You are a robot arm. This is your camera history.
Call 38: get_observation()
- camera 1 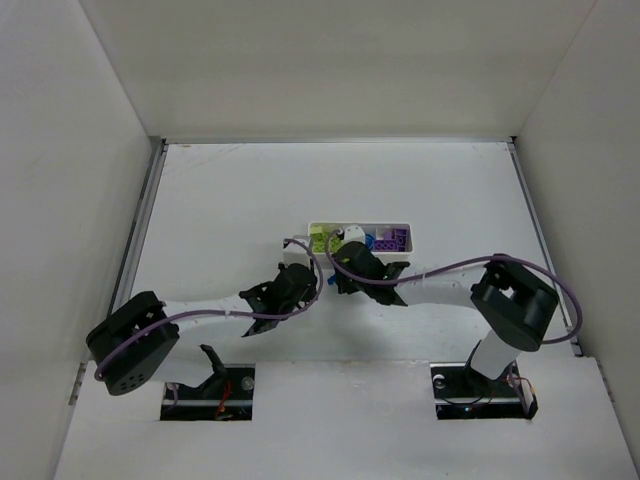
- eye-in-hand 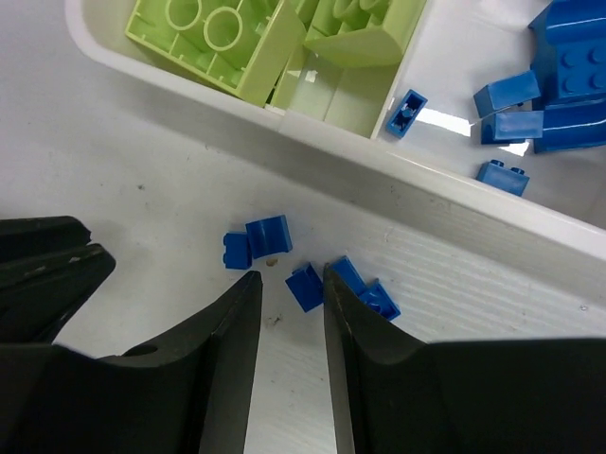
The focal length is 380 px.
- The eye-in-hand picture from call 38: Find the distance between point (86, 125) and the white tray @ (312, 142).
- Roughly 13.3cm in a straight line.
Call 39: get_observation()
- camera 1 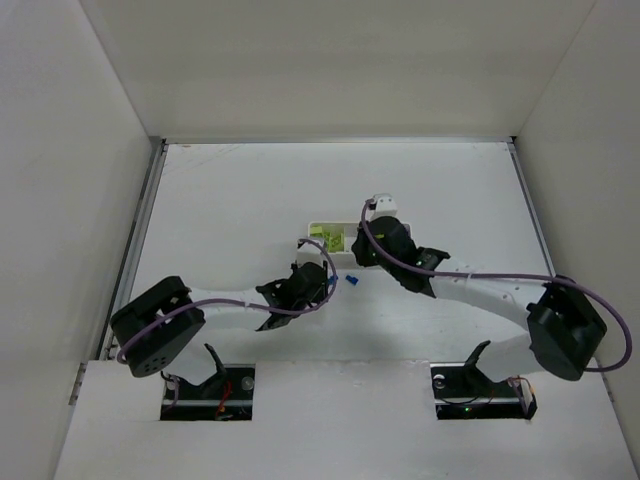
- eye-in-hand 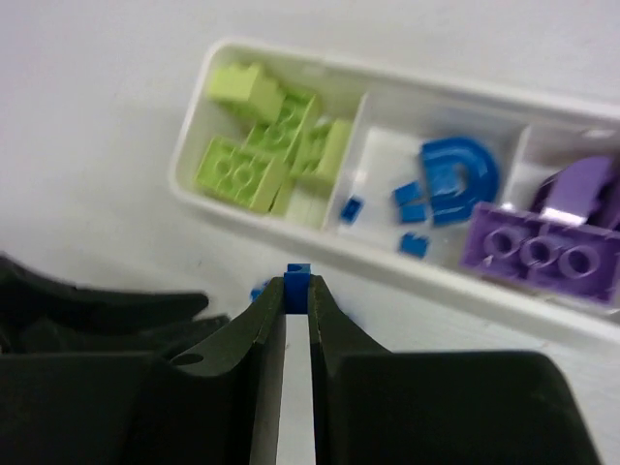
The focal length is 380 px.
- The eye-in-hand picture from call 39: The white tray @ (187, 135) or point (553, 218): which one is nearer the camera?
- Point (553, 218), by the look of it.
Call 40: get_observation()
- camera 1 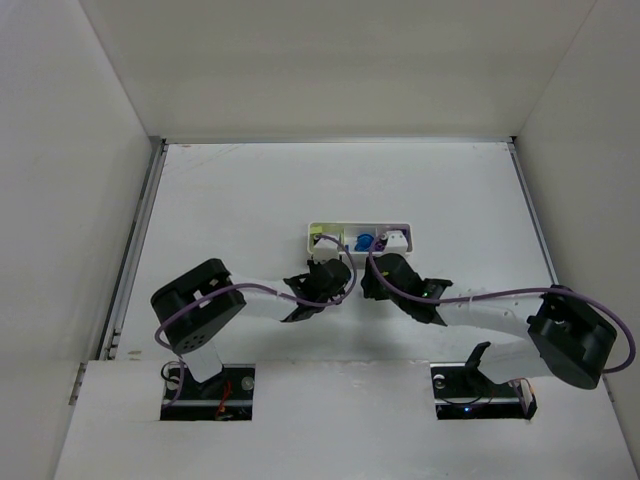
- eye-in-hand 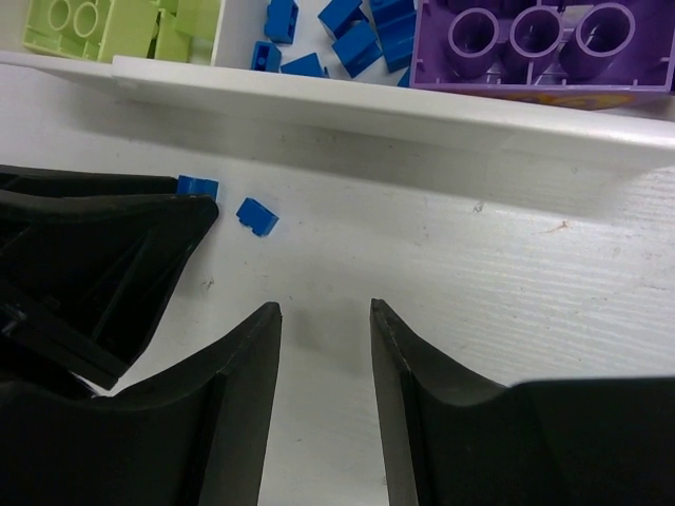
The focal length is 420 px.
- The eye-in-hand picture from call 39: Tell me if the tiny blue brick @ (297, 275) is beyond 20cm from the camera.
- no
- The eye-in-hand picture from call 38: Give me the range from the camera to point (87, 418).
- It's about 3.8cm away.
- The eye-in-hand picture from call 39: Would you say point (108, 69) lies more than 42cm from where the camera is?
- no
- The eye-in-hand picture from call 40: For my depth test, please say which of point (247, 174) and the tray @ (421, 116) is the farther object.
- Point (247, 174) is further.
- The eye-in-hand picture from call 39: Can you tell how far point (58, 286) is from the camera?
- 18.3cm, roughly.
